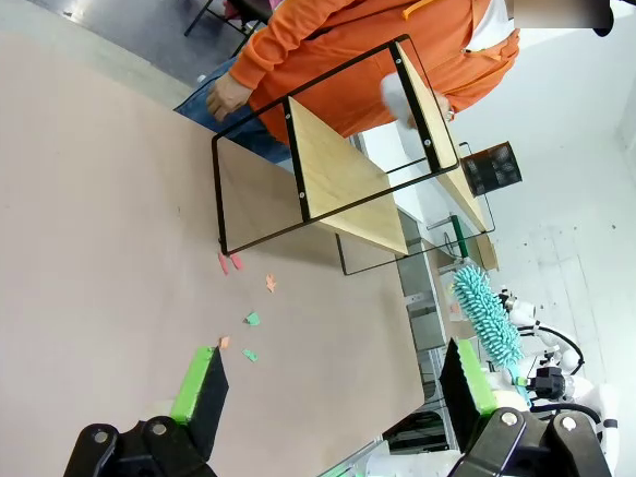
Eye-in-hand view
The real-world distance between point (219,260) and point (502,315) is approximately 672 millimeters.
The photo places point (502,315) at a depth of 855 millimeters.
Along the camera's viewing axis, point (86,335) is 336 millimeters out.
Between point (607,186) and point (49,376), the distance is 3305 millimeters.
